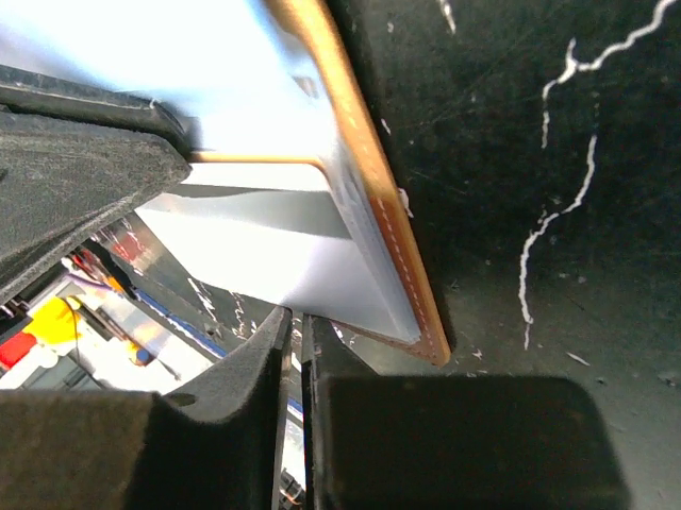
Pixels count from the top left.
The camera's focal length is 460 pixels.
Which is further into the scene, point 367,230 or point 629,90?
point 367,230

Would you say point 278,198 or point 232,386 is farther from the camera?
point 278,198

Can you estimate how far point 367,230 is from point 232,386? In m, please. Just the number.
0.041

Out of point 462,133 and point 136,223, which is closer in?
point 462,133

